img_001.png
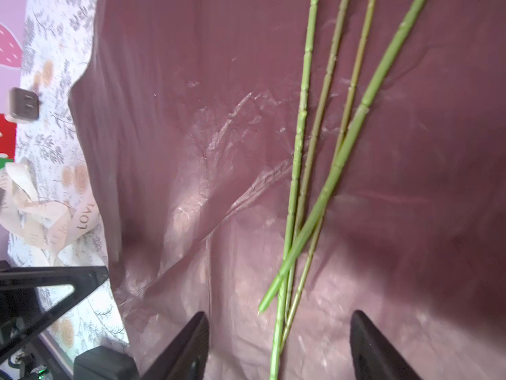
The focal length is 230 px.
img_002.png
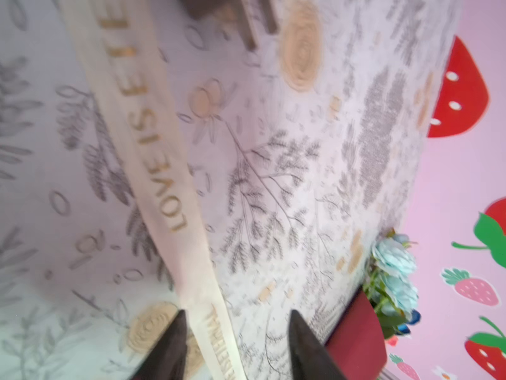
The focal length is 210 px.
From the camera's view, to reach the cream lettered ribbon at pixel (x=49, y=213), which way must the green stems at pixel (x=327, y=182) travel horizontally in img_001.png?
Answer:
left
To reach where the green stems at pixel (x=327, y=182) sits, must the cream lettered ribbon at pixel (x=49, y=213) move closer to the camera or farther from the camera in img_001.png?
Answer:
closer
